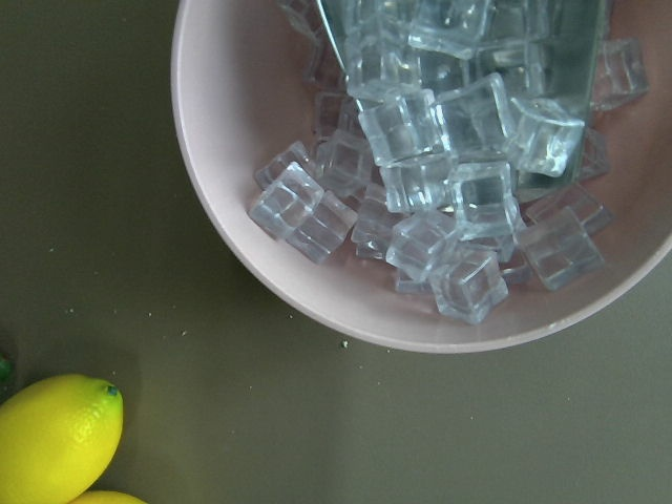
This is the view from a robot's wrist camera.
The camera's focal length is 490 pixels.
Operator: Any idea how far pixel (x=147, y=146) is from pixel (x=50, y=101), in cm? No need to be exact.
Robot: approx. 7 cm
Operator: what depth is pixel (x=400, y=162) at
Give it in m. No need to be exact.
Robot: approx. 0.19 m
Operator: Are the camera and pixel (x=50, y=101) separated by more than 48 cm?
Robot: no
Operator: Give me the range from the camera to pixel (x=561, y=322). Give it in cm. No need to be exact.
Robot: approx. 18 cm
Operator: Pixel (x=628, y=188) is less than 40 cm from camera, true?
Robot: yes
